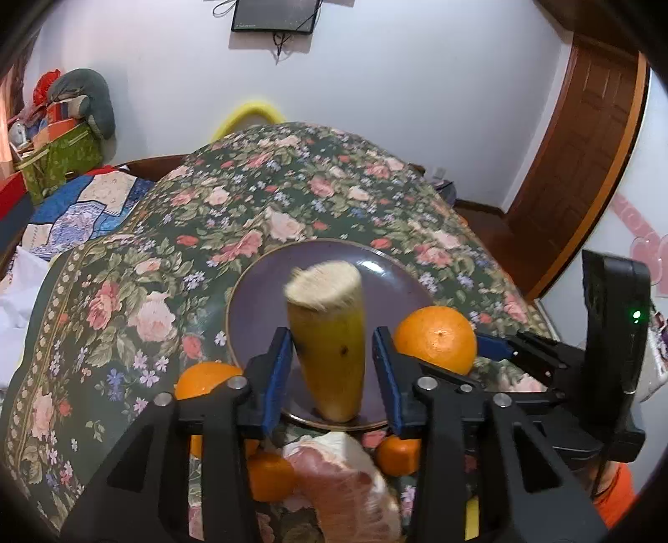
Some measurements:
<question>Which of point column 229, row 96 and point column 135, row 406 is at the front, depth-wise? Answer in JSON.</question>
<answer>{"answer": "point column 135, row 406"}</answer>
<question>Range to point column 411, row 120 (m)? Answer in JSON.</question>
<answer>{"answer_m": 1.34}</answer>
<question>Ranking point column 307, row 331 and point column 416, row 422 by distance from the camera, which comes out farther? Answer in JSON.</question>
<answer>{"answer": "point column 307, row 331"}</answer>
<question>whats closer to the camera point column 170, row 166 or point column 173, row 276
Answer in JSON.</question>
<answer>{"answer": "point column 173, row 276"}</answer>
